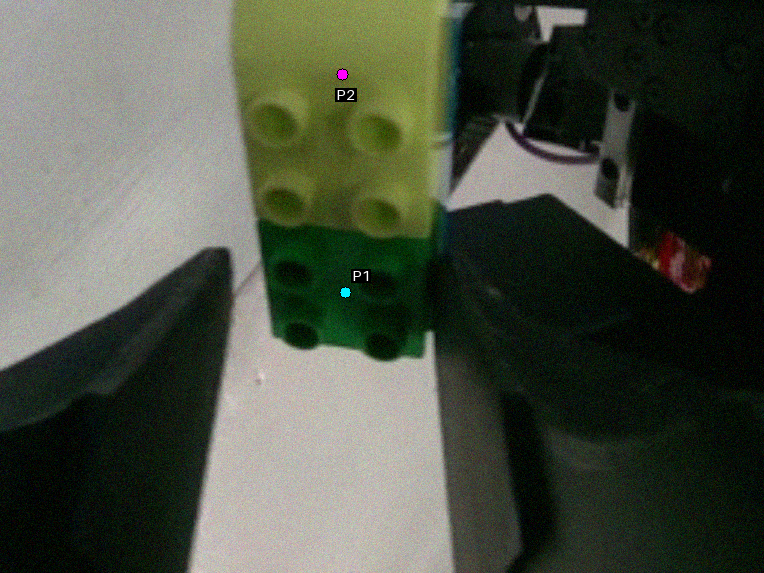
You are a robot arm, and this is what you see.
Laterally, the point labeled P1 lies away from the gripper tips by 4 mm to the right.
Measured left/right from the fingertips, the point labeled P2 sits 4 mm to the right.
